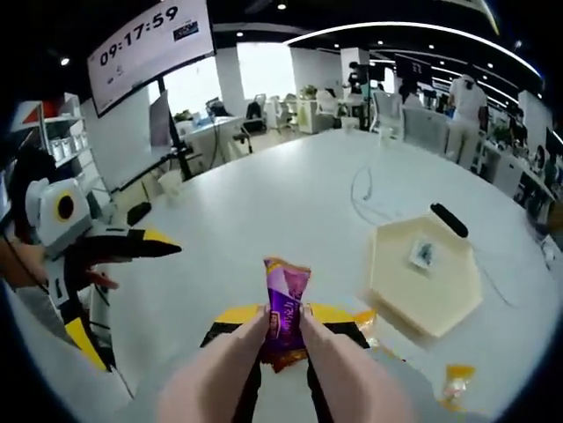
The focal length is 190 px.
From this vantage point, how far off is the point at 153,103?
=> 58.9 cm
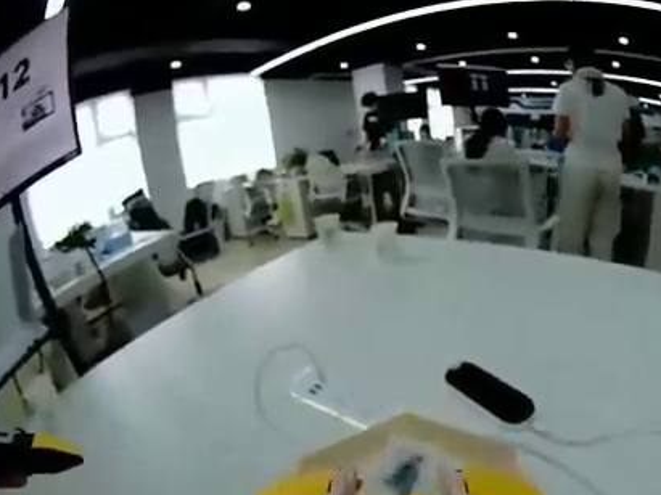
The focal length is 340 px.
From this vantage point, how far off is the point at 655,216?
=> 151.8 cm
